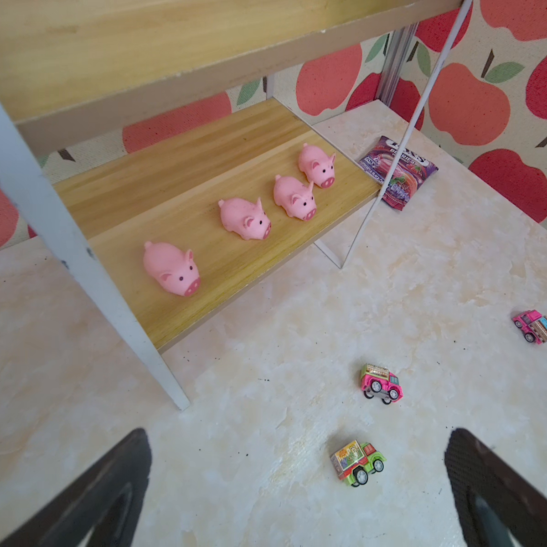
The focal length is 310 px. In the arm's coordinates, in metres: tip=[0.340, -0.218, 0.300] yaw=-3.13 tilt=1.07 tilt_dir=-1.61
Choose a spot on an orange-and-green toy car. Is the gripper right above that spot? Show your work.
Orange-and-green toy car: pixel (357, 460)
Where the gripper would land: (273, 480)
Gap right in the image: about 0.087 m
Gap up in the image: about 0.015 m
Image right, in the arm's axes = (cos(yaw), sin(yaw)) = (cos(-3.13), sin(-3.13)) = (-1.000, -0.012)
Image up, in the arm's axes = (-sin(yaw), cos(yaw)) = (0.012, -1.000)
Move = gap right * image right + gap up * image up = 0.087 * (-1.000, -0.012) + 0.015 * (0.012, -1.000) = (-0.087, -0.016) m
Goal = tip + move = (0.340, -0.218) + (-0.087, -0.016) = (0.253, -0.234) m
Distance to move = sqrt((-0.087)^2 + (-0.016)^2) = 0.088 m
Lined up (within 0.02 m)? 0.088 >= 0.02, so no
